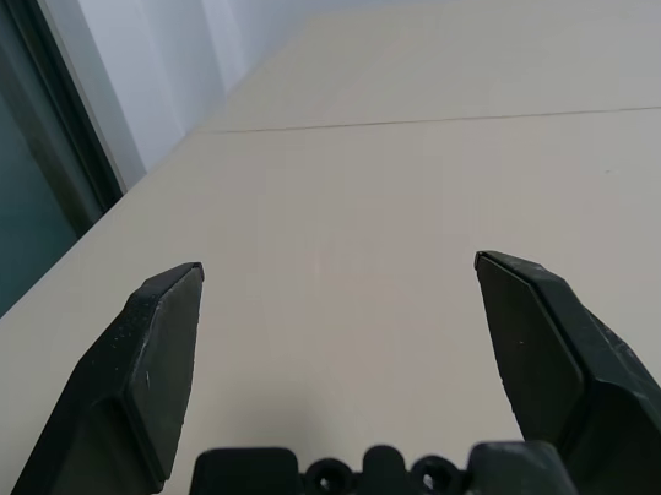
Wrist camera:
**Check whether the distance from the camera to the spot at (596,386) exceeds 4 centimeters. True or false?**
True.

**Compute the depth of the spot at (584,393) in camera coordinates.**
About 8.0 centimeters.

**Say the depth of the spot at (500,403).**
About 22.3 centimeters.

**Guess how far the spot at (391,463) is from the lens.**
About 6.2 centimeters.

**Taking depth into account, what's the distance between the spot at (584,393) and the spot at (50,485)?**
About 8.1 centimeters.

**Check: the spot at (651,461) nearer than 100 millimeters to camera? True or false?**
True.

